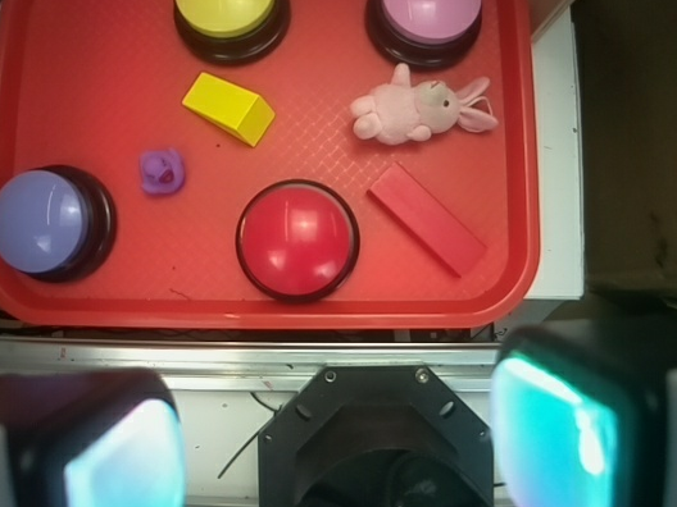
the pink plush toy seen at (x=413, y=108) depth value (centimeters): 29.9
the red button seen at (x=296, y=238) depth (centimeters): 27.9
range to pixel (x=491, y=278) (centimeters): 31.3
camera depth of the red block seen at (x=428, y=220) (centimeters): 30.4
depth reading for pixel (x=350, y=109) (centimeters): 30.6
depth at pixel (x=181, y=374) (centimeters): 30.8
the pink button seen at (x=428, y=1) range from camera (centimeters): 28.4
